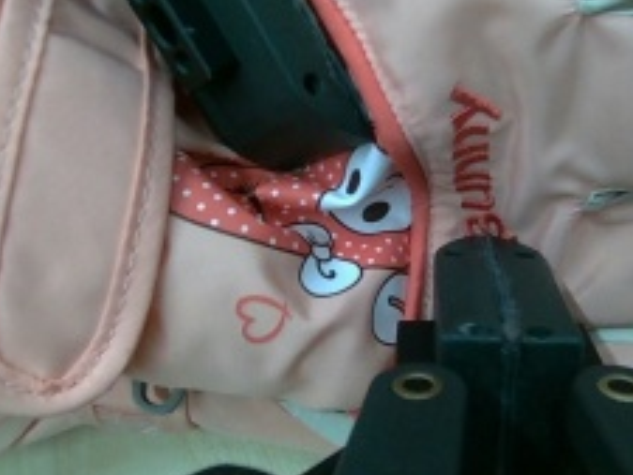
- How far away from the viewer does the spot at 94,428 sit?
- 14.5 centimeters.
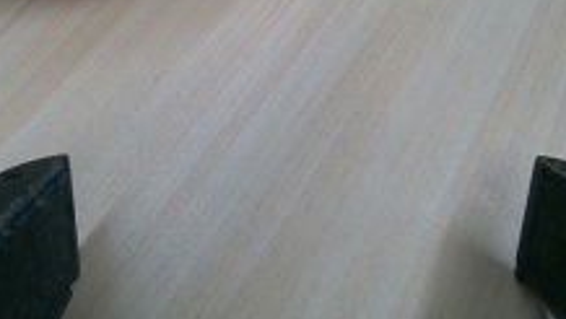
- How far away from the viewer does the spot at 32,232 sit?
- 7.2 centimeters.
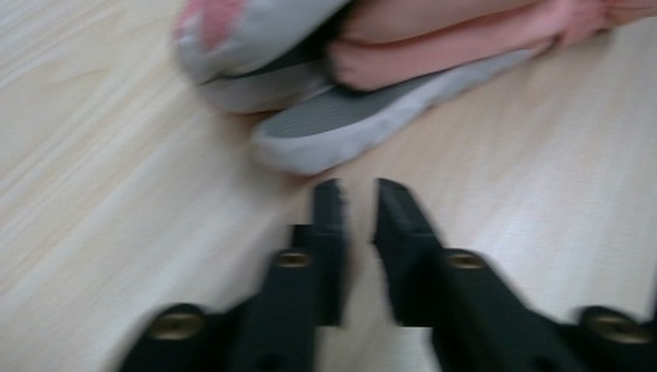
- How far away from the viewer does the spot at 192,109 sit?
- 14.5 centimeters.
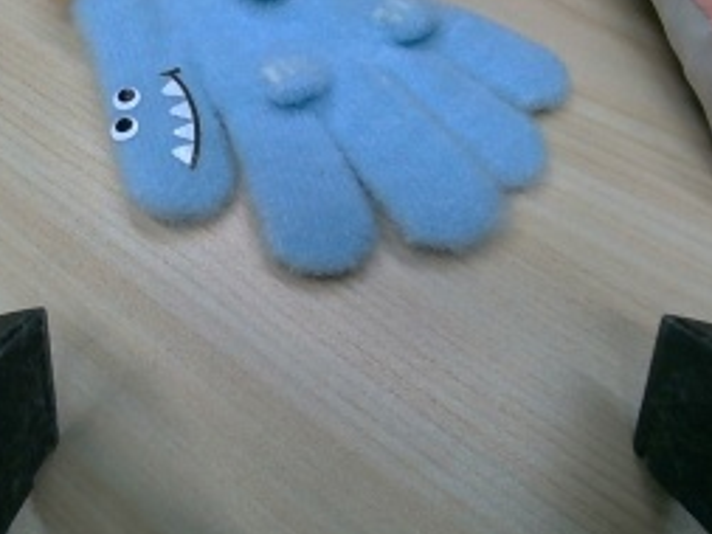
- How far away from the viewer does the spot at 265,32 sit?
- 13.1 centimeters.
